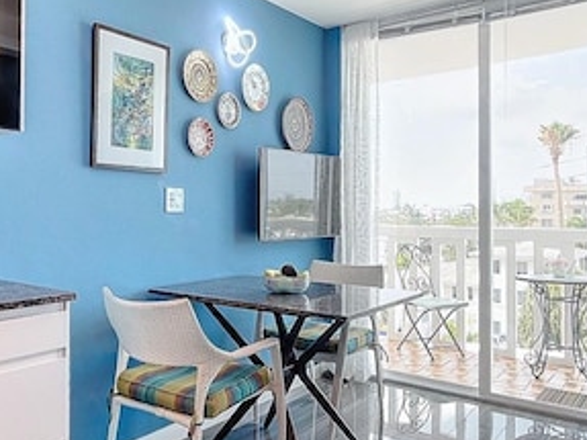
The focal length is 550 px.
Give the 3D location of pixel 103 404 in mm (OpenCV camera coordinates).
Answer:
(-861, 816, 2407)

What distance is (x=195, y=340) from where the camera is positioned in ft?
6.30

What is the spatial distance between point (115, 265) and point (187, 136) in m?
0.81

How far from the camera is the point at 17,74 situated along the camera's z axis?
1.61 m

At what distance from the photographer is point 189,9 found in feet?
9.37

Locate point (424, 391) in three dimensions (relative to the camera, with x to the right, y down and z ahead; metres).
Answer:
(0.82, 1.11, 3.83)

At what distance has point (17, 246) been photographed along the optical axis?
203 cm

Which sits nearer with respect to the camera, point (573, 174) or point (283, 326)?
point (283, 326)

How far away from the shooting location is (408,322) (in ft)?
14.1

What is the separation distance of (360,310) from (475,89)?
2032 mm

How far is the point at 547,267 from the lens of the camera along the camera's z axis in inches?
153

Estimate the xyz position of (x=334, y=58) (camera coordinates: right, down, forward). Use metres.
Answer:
(0.28, -1.22, 4.11)

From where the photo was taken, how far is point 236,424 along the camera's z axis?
9.09ft

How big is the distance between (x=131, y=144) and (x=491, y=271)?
2.40 meters

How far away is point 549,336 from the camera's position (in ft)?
13.1

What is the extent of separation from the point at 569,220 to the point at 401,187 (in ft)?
3.32

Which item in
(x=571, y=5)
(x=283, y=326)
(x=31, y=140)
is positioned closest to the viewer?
(x=31, y=140)

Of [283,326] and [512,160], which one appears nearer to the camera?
[283,326]

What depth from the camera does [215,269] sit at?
10.1ft

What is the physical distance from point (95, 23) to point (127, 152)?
60 centimetres

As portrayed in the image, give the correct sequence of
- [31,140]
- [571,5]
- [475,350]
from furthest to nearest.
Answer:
[475,350]
[571,5]
[31,140]

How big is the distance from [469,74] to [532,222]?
1.02 meters
